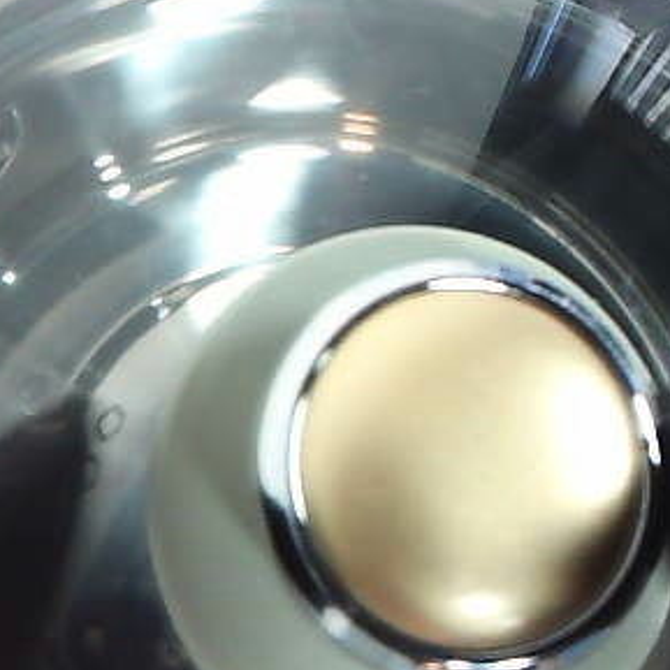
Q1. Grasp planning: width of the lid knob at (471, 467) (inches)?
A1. It's about 1.5 inches across.

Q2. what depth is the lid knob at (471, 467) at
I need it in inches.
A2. Its depth is about 4.5 inches.

